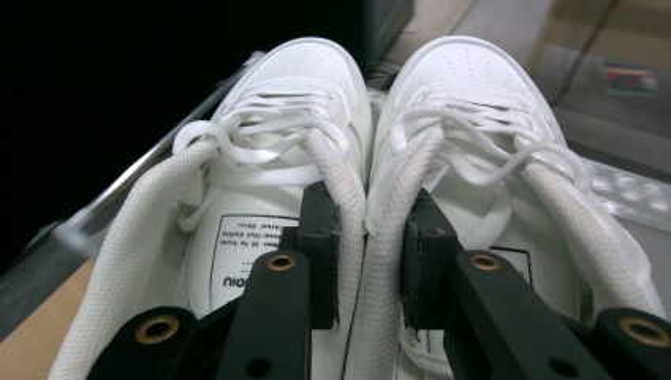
* **the spot at pixel column 94, row 211 depth:** 12 inches.
* **the spot at pixel column 437, row 227 z-depth:** 3 inches.
* **the spot at pixel column 394, row 276 depth (from camera):** 3 inches.
* **distance camera to the spot at pixel column 371, row 309:** 3 inches.
* **range to the spot at pixel column 214, row 246:** 5 inches.
